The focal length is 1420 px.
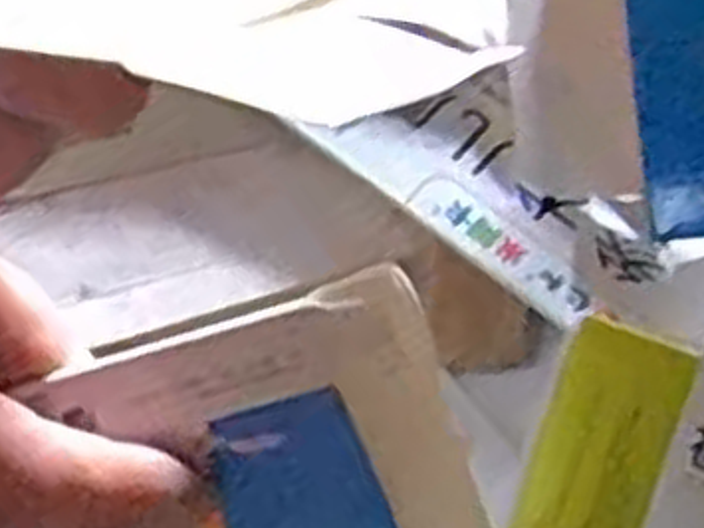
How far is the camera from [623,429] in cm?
31.3

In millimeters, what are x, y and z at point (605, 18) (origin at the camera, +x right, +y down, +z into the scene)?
(61, -59, 335)

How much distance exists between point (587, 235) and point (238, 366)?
9.5 cm

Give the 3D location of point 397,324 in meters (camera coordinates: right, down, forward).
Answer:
(0.009, 0.012, 0.284)

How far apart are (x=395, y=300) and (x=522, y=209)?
6.5 cm

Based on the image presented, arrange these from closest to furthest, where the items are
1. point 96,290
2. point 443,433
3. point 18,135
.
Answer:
point 18,135 → point 443,433 → point 96,290

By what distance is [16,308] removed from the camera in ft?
0.96

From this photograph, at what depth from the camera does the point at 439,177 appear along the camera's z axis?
0.34 metres

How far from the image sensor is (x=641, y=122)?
1.083ft

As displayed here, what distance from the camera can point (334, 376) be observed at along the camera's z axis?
0.938 feet

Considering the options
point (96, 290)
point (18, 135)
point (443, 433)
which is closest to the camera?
point (18, 135)

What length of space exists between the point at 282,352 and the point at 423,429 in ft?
0.11

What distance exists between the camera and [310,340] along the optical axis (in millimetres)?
287

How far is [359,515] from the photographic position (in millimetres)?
302

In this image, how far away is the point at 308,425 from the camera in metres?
0.29

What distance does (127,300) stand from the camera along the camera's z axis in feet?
1.08

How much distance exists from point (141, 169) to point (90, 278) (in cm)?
3.0

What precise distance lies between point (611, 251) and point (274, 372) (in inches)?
3.61

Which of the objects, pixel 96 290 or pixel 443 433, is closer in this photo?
pixel 443 433

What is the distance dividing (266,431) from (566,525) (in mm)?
74

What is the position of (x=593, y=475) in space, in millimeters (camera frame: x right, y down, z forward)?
(54, 47, 315)

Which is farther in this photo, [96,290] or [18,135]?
[96,290]
